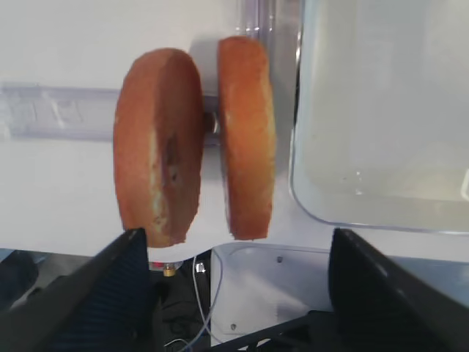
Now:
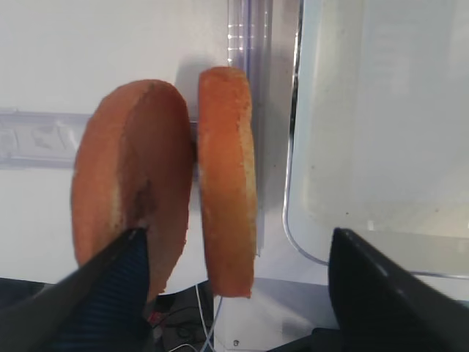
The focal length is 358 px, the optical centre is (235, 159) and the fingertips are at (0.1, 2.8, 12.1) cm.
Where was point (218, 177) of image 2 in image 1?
[243, 119]
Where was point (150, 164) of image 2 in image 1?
[175, 120]
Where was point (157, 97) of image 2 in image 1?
[179, 63]
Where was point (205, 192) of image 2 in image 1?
[232, 133]
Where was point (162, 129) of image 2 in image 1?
[183, 92]
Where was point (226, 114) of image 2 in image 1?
[247, 69]
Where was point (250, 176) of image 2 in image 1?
[271, 121]
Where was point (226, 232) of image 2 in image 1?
[250, 168]
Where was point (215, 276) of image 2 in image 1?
[238, 212]
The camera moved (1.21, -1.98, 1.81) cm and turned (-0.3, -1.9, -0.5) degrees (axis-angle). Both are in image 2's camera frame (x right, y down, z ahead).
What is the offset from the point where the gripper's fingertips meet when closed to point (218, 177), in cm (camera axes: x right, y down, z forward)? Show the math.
Match in image 1: (243, 119)
Lens distortion: small
Corrected for the turn = (243, 119) rotated by (0.3, 1.9, 0.5) degrees = (255, 117)
Parallax in y = 117 - 177 = -60 px
Pixels from centre = 117 - 159 = -42 px
Depth = (focal length * move down - pixels from centre * move ahead) / parallax = (358 * (-1.98) - (-42) * 1.81) / (-60) = (-708.84 - (-76.02)) / (-60) = -632.82 / (-60) = 10.5 cm
Right of the camera = (x - centre x) * depth / focal length = (218 - 235) * 10.5 / 358 = -0.5 cm
Down from the camera = (y - centre y) * depth / focal length = (177 - 159) * 10.5 / 358 = 0.5 cm
From the fingertips = (right, down, depth) - fingertips = (-0.5, 0.5, 10.5) - (0.1, 2.8, 12.1) = (-0.6, -2.3, -1.6) cm
Would the fingertips close on that exact spot? no
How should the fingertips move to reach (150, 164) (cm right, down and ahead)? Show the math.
Match in image 1: (175, 120)
Lens distortion: small
Corrected for the turn = (175, 120) rotated by (0.3, 1.9, 0.5) degrees = (187, 118)
Parallax in y = 118 - 164 = -46 px
Pixels from centre = 118 - 159 = -41 px
Depth = (focal length * move down - pixels from centre * move ahead) / parallax = (358 * (-1.98) - (-41) * 1.81) / (-46) = (-708.84 - (-74.21)) / (-46) = -634.63 / (-46) = 13.8 cm
Right of the camera = (x - centre x) * depth / focal length = (150 - 235) * 13.8 / 358 = -3.3 cm
Down from the camera = (y - centre y) * depth / focal length = (164 - 159) * 13.8 / 358 = 0.2 cm
From the fingertips = (right, down, depth) - fingertips = (-3.3, 0.2, 13.8) - (0.1, 2.8, 12.1) = (-3.4, -2.6, 1.7) cm
Would the fingertips close on that exact spot? no
